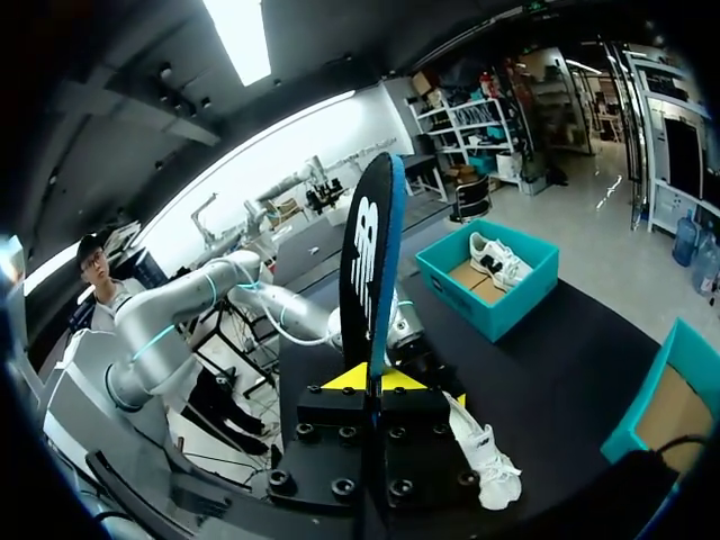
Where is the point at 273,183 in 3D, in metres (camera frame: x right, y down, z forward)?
(-0.682, -0.627, 1.399)

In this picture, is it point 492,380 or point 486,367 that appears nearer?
point 492,380

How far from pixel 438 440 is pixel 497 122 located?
360.3 cm

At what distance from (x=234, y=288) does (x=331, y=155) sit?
419.9 centimetres

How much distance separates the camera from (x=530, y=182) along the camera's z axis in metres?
2.50

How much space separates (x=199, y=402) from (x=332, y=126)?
4664mm

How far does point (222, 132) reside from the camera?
3.23m

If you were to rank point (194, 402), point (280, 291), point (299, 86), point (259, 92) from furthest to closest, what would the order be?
point (299, 86)
point (259, 92)
point (194, 402)
point (280, 291)

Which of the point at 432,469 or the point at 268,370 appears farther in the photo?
the point at 268,370

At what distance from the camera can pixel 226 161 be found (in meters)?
3.50

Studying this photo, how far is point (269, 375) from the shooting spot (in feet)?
6.06

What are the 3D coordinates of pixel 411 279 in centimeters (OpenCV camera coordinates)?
(14.4, 1.0, 94.3)

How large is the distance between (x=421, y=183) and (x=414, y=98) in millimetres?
2039

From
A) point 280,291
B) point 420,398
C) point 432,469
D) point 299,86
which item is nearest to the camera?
point 432,469

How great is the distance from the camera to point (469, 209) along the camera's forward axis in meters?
1.60

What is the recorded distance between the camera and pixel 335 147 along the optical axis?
13.216ft

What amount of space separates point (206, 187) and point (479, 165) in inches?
199.59

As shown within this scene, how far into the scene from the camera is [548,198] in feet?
7.73

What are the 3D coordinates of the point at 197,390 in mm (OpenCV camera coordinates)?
(-1052, 673, 981)

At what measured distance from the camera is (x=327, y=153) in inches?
158.67

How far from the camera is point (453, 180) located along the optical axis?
3850 mm

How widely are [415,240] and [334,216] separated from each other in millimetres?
923

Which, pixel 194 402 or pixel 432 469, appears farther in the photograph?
pixel 194 402
